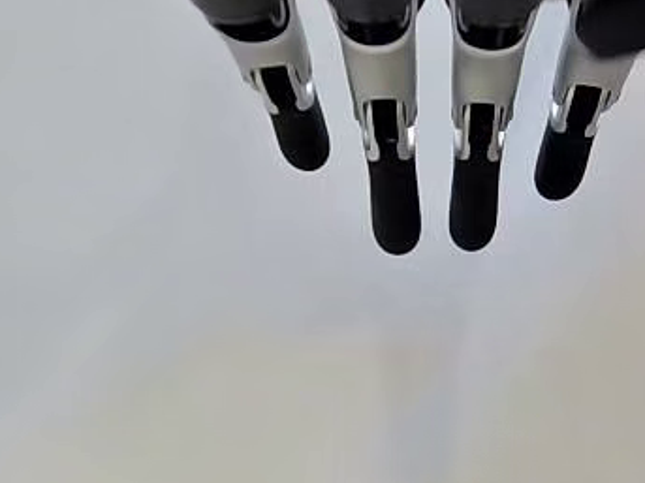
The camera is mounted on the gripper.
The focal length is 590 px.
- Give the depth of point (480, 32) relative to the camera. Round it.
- about 0.11 m
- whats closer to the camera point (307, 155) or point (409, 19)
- point (409, 19)
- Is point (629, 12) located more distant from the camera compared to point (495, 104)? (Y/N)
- N
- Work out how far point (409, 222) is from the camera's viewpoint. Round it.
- about 0.15 m
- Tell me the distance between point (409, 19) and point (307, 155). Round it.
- about 0.05 m
